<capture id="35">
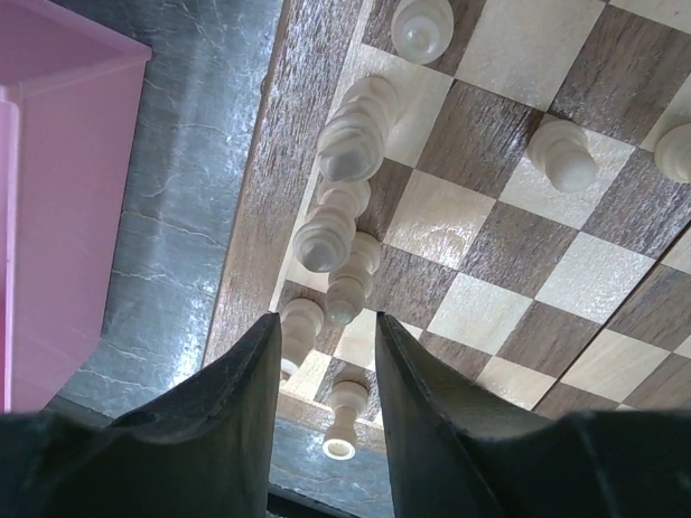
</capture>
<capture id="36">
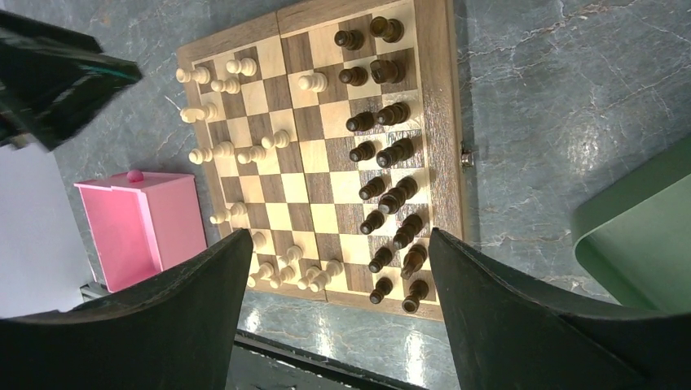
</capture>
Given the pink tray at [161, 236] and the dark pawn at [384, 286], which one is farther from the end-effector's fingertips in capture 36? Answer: The pink tray
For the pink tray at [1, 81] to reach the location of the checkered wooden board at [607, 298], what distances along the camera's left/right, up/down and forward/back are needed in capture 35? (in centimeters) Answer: 18 centimeters right / 6 centimeters down / 6 centimeters forward
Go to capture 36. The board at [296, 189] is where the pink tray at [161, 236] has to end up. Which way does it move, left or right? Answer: Right
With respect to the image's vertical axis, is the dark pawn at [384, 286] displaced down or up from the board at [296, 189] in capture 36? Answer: Down
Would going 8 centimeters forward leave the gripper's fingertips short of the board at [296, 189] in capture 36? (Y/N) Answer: Y
